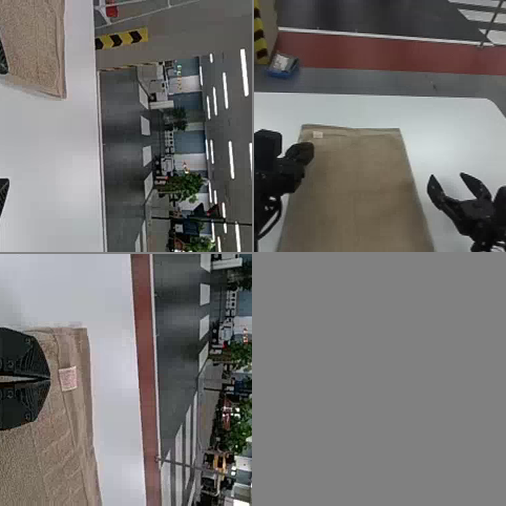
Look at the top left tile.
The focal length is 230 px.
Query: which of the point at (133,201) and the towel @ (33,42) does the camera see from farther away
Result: the point at (133,201)
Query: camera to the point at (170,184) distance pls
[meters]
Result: 8.783 m
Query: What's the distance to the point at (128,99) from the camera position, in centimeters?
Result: 531.7 cm
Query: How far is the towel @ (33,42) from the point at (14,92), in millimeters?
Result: 90 mm
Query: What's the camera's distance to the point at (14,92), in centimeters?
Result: 31.3 cm
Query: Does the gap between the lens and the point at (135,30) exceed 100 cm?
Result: yes
